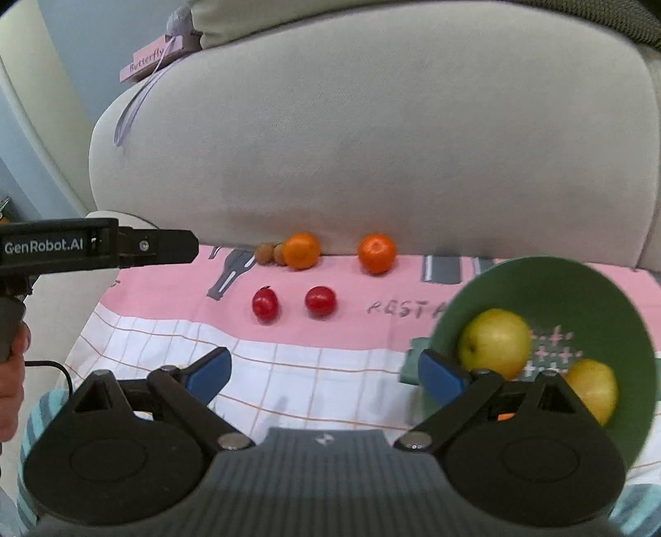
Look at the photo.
The real-world distance between the spot at (199, 173) and the pink-and-white printed cloth located at (174, 331) is approximately 20.2 cm.
Along the camera's viewing axis, the spot at (189, 151) is 34.8 cm out.
The depth of the pink-and-white printed cloth located at (174, 331) is 33.8 cm.
Measured in 3D, the distance from the spot at (265, 398) to the spot at (428, 134) is 29.4 cm.
The spot at (199, 173) lies at roughly 36.2 cm from the camera.
The distance between the lens and the spot at (488, 412) is 7.4 cm.
The estimated depth of the spot at (428, 134) from the camera is 26.2 cm.
